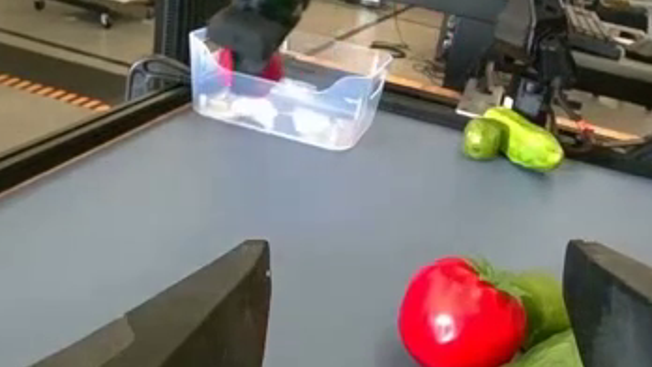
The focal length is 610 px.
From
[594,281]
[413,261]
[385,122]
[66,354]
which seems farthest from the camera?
[385,122]

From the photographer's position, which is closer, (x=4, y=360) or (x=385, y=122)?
(x=4, y=360)

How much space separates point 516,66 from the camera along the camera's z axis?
2.314ft

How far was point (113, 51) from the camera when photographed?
370.7 centimetres

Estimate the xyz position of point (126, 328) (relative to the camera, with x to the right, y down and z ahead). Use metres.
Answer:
(-0.024, 0.017, 0.074)

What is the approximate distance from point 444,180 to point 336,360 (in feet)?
0.95

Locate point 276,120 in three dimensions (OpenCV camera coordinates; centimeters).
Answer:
(-5.0, -6.5, 63.1)

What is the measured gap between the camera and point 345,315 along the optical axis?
38.5 cm

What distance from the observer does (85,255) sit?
40.5cm

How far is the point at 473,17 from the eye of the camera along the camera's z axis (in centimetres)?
100.5

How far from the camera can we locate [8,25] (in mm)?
3825

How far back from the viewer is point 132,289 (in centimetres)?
38.1

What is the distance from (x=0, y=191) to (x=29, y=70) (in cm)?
307.8

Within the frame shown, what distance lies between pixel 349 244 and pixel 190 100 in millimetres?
310

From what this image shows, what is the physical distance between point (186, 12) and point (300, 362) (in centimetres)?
53.0

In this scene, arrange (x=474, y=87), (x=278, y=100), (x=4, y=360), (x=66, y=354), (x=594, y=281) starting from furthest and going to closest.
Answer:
(x=474, y=87) → (x=278, y=100) → (x=4, y=360) → (x=594, y=281) → (x=66, y=354)

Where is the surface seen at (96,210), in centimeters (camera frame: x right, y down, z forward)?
(-16.7, 1.9, 45.7)

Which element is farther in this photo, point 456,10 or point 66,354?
point 456,10

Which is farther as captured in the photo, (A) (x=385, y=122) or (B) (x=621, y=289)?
(A) (x=385, y=122)

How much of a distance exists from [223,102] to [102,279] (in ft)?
0.98

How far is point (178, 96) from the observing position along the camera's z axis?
2.197 ft

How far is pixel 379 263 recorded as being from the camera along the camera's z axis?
44.5 cm

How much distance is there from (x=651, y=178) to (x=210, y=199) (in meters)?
0.51
